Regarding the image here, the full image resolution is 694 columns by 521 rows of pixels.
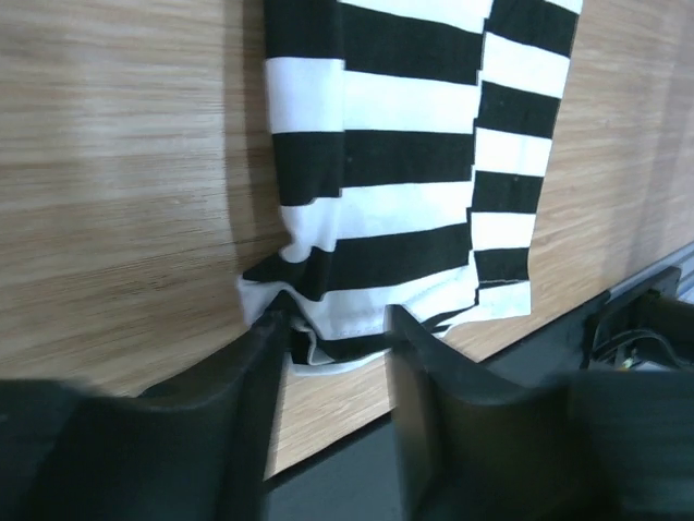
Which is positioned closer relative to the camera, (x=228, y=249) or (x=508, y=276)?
(x=228, y=249)

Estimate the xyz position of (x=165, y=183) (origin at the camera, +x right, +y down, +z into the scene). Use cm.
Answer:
(-5.0, -2.1, 11.8)

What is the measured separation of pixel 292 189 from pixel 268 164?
1.5cm

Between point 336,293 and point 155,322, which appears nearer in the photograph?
point 155,322

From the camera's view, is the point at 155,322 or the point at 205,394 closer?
the point at 205,394

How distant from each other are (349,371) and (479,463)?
13.0cm

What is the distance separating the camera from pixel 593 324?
1.088ft

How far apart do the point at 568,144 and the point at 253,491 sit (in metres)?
0.251

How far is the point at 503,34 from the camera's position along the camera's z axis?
0.169 meters

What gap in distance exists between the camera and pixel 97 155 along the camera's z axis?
0.107 meters

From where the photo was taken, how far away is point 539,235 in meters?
0.257

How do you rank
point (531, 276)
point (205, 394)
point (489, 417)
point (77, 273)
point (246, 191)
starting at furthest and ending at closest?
point (531, 276) → point (246, 191) → point (77, 273) → point (205, 394) → point (489, 417)

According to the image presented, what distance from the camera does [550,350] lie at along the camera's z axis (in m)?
0.302

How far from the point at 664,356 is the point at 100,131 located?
16.78 inches

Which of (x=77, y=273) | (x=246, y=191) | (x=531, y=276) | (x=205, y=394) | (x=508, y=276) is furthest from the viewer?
(x=531, y=276)

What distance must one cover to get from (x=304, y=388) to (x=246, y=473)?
9.1cm

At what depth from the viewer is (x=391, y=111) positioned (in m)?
0.144

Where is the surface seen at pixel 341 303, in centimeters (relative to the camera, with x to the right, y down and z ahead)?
(-0.2, 1.5, 14.8)

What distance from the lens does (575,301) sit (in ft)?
1.033

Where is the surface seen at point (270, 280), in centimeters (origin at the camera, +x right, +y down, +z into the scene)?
(-2.5, 0.7, 14.0)

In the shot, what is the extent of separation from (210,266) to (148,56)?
6.0cm

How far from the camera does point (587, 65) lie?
24.3 cm

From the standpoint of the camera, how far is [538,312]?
0.281m
